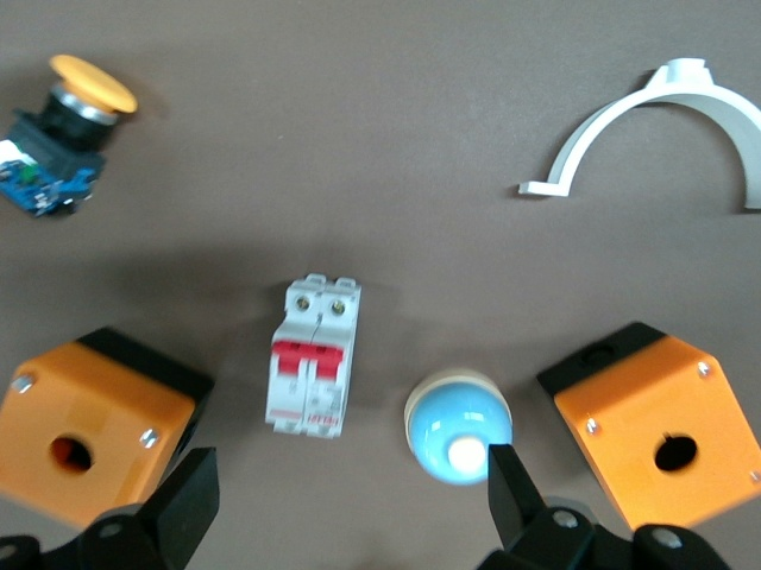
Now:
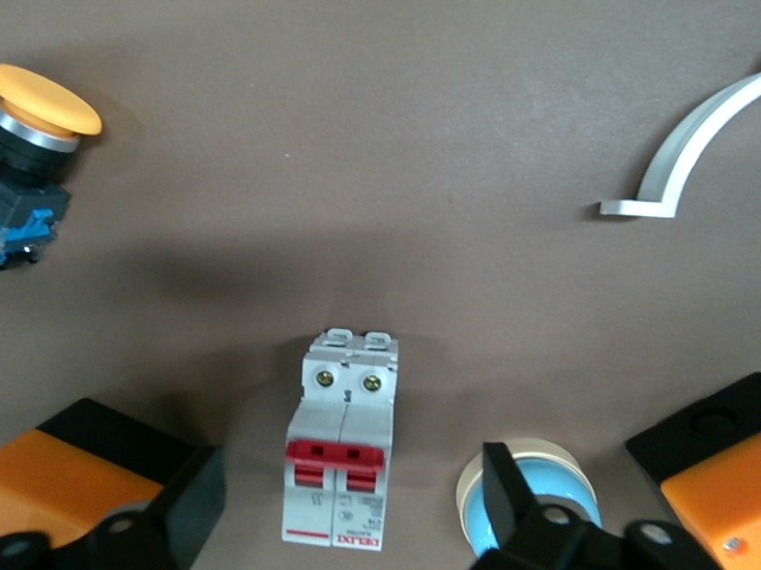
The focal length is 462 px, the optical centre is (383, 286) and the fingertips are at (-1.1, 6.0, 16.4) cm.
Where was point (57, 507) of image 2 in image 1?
[95, 391]
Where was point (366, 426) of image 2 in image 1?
[332, 335]
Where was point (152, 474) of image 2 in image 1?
[163, 379]
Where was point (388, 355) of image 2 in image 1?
[352, 290]
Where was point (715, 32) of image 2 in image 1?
[603, 62]
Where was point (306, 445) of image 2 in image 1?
[286, 343]
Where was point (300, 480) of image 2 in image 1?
[282, 369]
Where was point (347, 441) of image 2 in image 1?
[317, 341]
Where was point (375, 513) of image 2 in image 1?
[336, 399]
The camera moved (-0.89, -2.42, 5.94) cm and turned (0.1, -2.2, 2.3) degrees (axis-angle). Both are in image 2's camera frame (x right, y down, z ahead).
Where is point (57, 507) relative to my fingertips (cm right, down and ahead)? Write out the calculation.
In image 1: (95, 391)
Lens distortion: small
Corrected for the turn = (95, 391) rotated by (-0.1, 2.2, -2.3) degrees = (123, 400)
Parallax in y = 400 - 507 = -107 px
Pixels from centre = 400 - 286 = 114 px
Depth = (focal length * move down - pixels from centre * move ahead) / parallax = (462 * (-2.42) - 114 * 5.94) / (-107) = (-1118.04 - 677.16) / (-107) = -1795.2 / (-107) = 16.8 cm
Right of the camera ~ -12.0 cm
Down from the camera ~ 8.1 cm
Offset = (right, down, depth) - fingertips = (-12.0, 8.1, 16.8) - (-1.1, 6.0, 16.4) = (-10.9, 2.1, 0.4) cm
Between the fingers? no
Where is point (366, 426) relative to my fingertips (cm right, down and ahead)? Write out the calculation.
In image 1: (332, 335)
Lens distortion: small
Corrected for the turn = (332, 335) rotated by (-0.1, 2.2, -2.3) degrees = (352, 337)
Parallax in y = 337 - 426 = -89 px
Pixels from centre = 337 - 286 = 51 px
Depth = (focal length * move down - pixels from centre * move ahead) / parallax = (462 * (-2.42) - 51 * 5.94) / (-89) = (-1118.04 - 302.94) / (-89) = -1420.98 / (-89) = 16.0 cm
Right of the camera = (x - centre x) * depth / focal length = (366 - 383) * 16.0 / 462 = -0.6 cm
Down from the camera = (y - centre y) * depth / focal length = (426 - 286) * 16.0 / 462 = 4.8 cm
Offset = (right, down, depth) - fingertips = (-0.6, 4.8, 16.0) - (-1.1, 6.0, 16.4) = (0.5, -1.2, -0.4) cm
Between the fingers? maybe
